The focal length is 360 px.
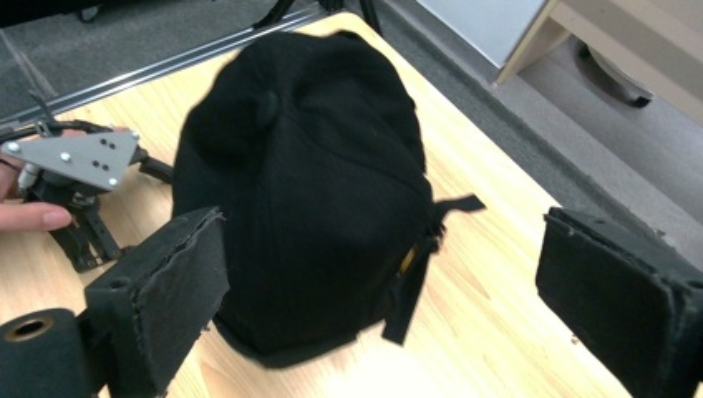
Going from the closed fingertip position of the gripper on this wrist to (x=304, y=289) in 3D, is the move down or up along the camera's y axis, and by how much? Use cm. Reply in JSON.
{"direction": "down", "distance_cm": 3.6}

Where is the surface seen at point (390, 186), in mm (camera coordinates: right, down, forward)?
(19, -6, 176)

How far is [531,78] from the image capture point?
1567 mm

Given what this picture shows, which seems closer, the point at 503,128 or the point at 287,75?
the point at 287,75

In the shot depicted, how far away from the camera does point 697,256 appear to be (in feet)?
4.140

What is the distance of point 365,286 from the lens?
181mm

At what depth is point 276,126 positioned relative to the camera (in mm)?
167

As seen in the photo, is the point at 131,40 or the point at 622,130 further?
the point at 622,130

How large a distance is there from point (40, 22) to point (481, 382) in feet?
5.720

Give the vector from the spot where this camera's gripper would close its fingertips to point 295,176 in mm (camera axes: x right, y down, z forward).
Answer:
(-33, -16, 48)

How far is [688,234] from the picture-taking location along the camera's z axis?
1301mm

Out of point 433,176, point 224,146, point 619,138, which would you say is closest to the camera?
point 224,146

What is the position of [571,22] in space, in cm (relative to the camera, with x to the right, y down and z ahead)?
(74.0, -59.2, 120.0)

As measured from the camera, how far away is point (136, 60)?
127.7cm

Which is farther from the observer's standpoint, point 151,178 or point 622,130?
point 622,130

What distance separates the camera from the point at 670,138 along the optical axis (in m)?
1.539

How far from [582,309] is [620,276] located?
1.4 centimetres

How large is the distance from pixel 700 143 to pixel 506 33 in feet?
3.343

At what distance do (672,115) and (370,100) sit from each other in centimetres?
203.7

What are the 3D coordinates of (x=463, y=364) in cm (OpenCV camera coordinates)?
(11.8, 17.3, 37.6)

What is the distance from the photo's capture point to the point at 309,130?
171mm

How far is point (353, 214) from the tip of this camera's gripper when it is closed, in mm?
54

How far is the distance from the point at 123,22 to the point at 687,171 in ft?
7.537

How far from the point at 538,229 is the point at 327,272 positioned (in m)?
0.399

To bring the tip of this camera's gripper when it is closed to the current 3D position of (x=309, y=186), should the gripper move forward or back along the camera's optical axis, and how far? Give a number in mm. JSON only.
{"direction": "forward", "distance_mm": 49}

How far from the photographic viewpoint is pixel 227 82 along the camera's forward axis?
0.641 ft

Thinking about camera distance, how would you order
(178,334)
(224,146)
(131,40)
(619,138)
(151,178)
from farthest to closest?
1. (619,138)
2. (131,40)
3. (151,178)
4. (224,146)
5. (178,334)
